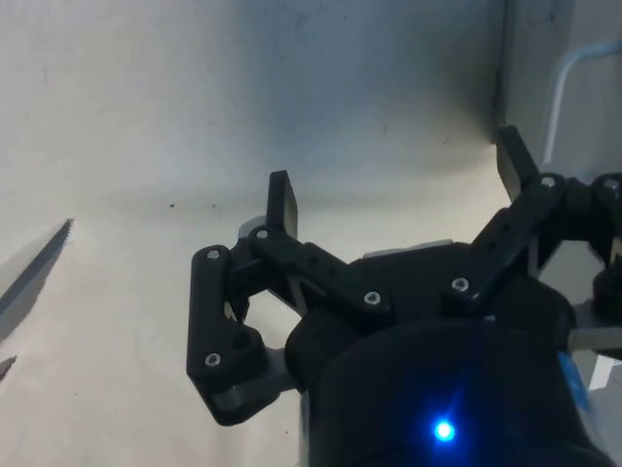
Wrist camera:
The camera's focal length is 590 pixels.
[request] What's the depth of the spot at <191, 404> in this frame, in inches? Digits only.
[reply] 22.3
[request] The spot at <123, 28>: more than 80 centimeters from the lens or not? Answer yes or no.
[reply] no
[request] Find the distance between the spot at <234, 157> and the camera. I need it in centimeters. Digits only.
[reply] 45.2
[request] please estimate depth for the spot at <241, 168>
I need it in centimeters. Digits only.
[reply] 46.1
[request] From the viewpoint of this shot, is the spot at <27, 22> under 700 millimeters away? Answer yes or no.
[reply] yes
